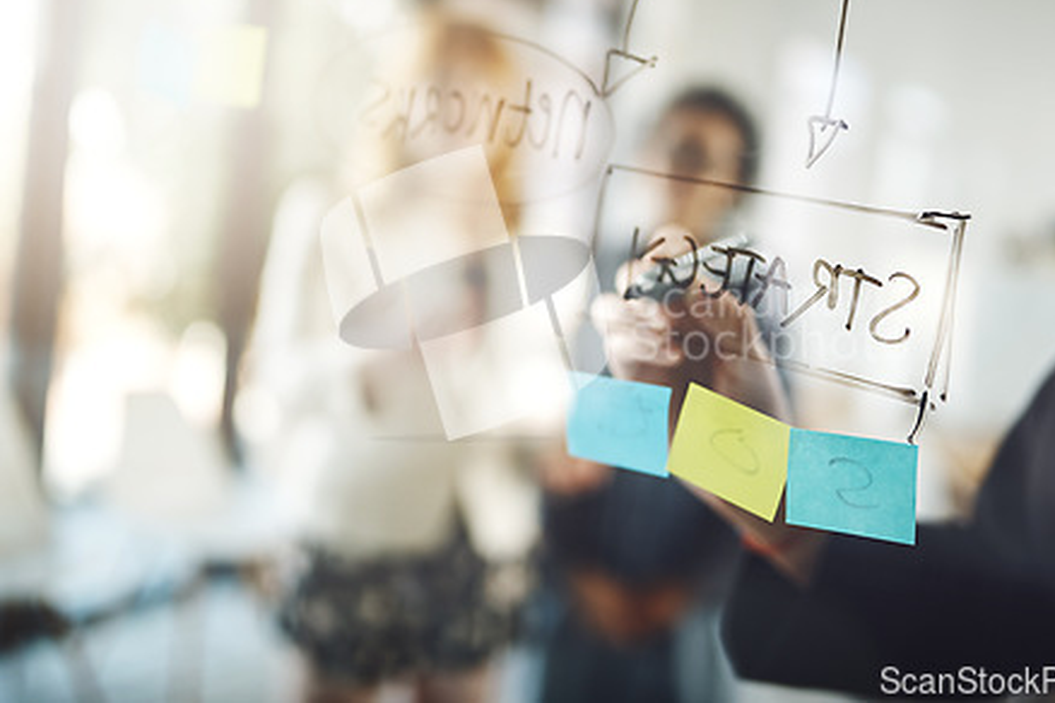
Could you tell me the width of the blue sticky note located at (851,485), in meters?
0.078 m
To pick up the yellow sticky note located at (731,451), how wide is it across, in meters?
0.082 m
